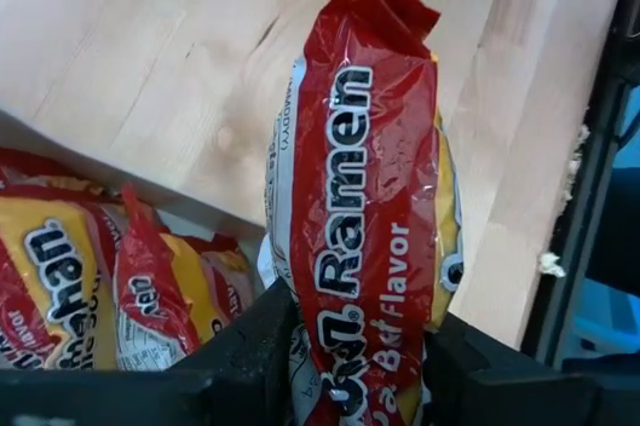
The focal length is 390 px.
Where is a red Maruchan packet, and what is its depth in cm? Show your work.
Location: (364, 230)
Edge pixels: (267, 222), (460, 214)
Span in pixels = sqrt((460 - 267)^2 + (222 - 214)^2) = 193 px
Actual span: about 3.8 cm
Distance from the camera = focal length * actual span / span in pixels = 390 * 3.8 / 193 = 7.7 cm
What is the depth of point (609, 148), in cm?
29.7
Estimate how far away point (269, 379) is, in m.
0.062
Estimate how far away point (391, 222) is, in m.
0.071
